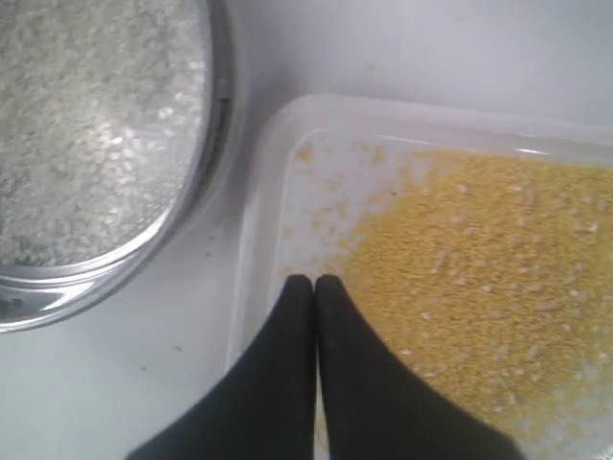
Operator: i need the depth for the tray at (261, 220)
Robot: About 216 mm.
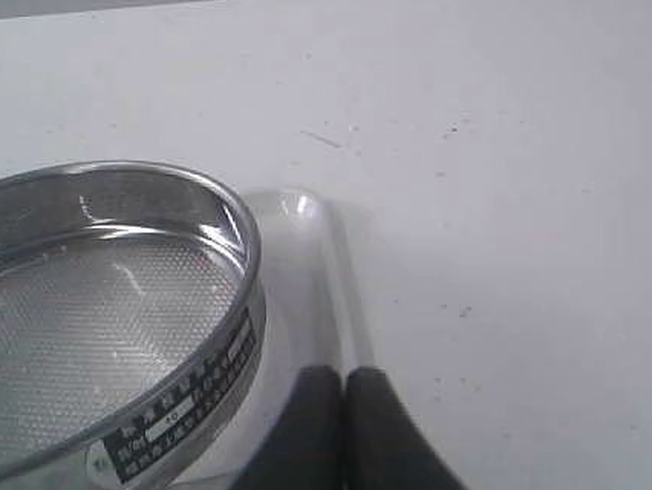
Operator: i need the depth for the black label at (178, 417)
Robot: About 273 mm.
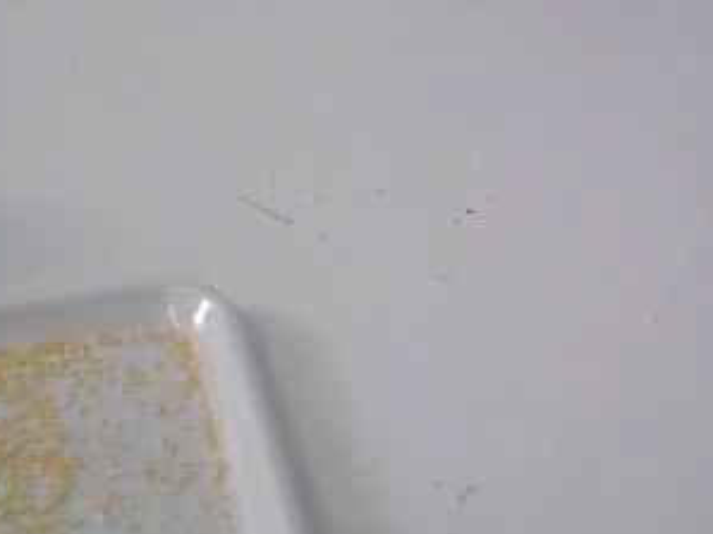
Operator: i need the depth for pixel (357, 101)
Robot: About 563 mm.
